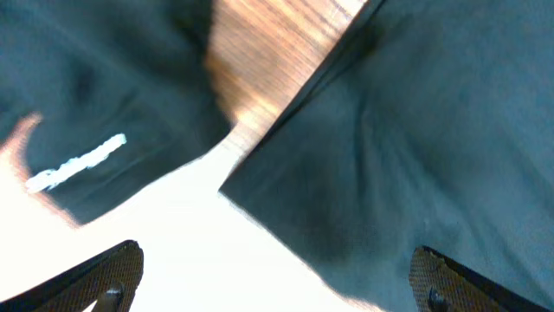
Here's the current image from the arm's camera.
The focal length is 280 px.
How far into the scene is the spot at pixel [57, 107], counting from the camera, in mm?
137 millimetres
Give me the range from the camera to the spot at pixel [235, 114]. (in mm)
162 millimetres
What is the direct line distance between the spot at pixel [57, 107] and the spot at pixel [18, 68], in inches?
0.8 inches
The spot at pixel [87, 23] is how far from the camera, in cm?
11.2 centimetres
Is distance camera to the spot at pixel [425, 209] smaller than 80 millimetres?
No
